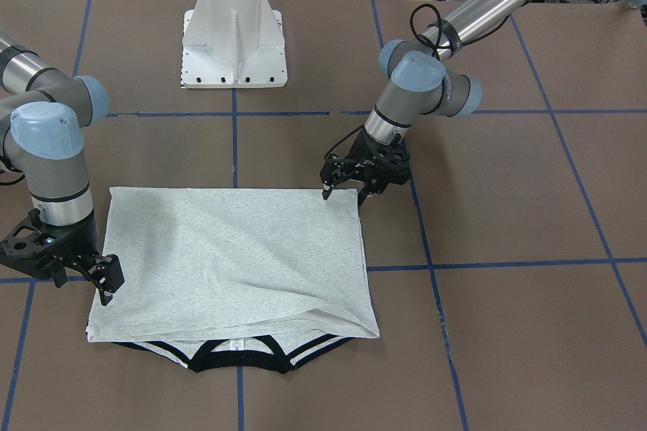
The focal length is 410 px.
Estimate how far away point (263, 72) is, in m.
1.040
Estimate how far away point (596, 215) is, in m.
0.926
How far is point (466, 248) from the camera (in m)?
0.880
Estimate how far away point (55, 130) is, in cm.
49.2
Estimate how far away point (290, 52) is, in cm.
107.4
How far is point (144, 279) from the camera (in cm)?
80.9
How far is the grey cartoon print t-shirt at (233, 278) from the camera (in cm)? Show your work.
Physical size ≈ 37.1 cm
Edge pixels: (233, 187), (233, 370)
Size in pixels = 370 - 187 = 183 px
Distance = focal length * physical size / size in pixels = 410 * 37.1 / 183 = 83.1 cm
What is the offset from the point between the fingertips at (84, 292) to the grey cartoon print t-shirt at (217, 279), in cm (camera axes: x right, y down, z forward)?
21.2, -0.6, 10.9
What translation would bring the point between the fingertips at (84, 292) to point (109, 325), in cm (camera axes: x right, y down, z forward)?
2.2, 7.0, 5.7
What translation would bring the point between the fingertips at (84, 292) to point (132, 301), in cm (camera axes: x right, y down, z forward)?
5.2, 3.3, 9.1
